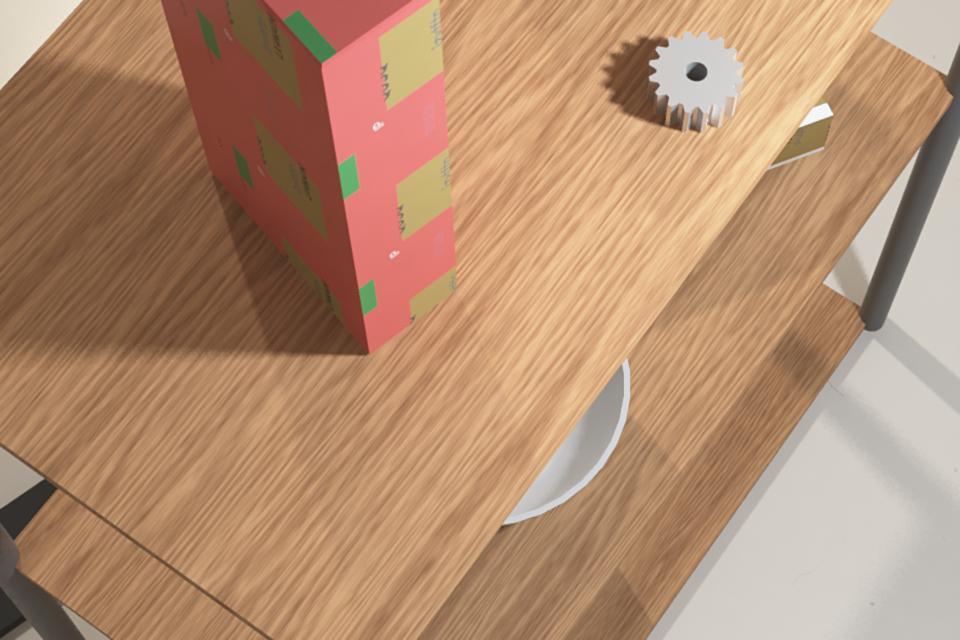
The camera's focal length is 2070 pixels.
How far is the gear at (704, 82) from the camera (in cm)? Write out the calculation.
Physical size ≈ 3.4 cm
Edges: (647, 82), (742, 82)
Size in the image = 742 − 647 = 95 px
Depth = focal length × physical size ÷ size in the image = 2070 × 3.4 ÷ 95 = 74.1 cm
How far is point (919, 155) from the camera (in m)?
1.17
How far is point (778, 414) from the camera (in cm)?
134.5
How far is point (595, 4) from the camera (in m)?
0.77
